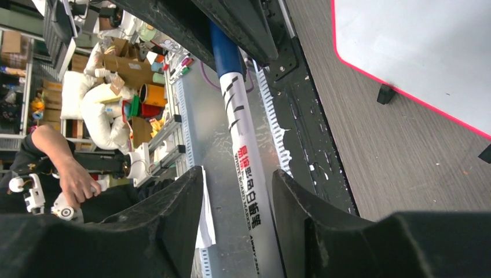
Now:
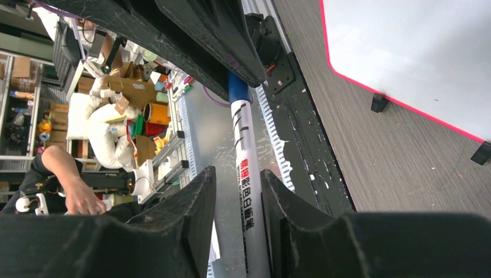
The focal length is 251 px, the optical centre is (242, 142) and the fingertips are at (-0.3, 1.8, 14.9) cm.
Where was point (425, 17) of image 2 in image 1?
[433, 5]
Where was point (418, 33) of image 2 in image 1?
[426, 22]
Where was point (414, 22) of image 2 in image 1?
[422, 9]
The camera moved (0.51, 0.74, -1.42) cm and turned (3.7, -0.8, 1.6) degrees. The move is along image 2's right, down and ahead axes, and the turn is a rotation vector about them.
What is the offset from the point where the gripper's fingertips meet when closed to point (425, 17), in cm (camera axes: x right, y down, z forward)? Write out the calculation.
Same point in image 1: (433, 5)
Lens distortion: small
Corrected for the turn = (433, 5) rotated by (-3.7, 0.8, -1.6) degrees = (429, 19)
Disparity in x = 429 − 425 = 4 px, too small to triangulate
Estimated depth ≈ 25.5 cm
Right of the camera ≈ 18.8 cm
Down from the camera ≈ -12.9 cm
From the fingertips = (right, down, depth) − fingertips = (18.8, -12.9, 25.5) − (-0.3, 1.8, 14.9) = (19.1, -14.7, 10.6) cm
Between the fingers? no
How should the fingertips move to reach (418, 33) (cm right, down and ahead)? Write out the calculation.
Same point in image 1: (426, 22)
Lens distortion: small
Corrected for the turn = (426, 22) rotated by (-3.7, 0.8, -1.6) degrees = (423, 35)
Disparity in x = 423 − 418 = 5 px, too small to triangulate
Estimated depth ≈ 27.2 cm
Right of the camera ≈ 19.4 cm
Down from the camera ≈ -11.9 cm
From the fingertips = (right, down, depth) − fingertips = (19.4, -11.9, 27.2) − (-0.3, 1.8, 14.9) = (19.7, -13.7, 12.3) cm
Between the fingers? no
